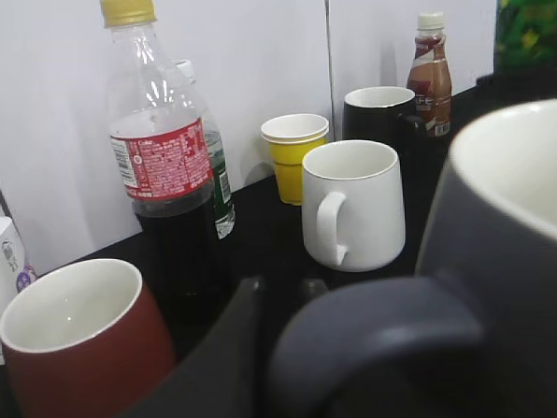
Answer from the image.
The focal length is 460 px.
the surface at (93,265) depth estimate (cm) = 28.8
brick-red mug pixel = (75,346)
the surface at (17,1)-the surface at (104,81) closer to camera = surface at (17,1)
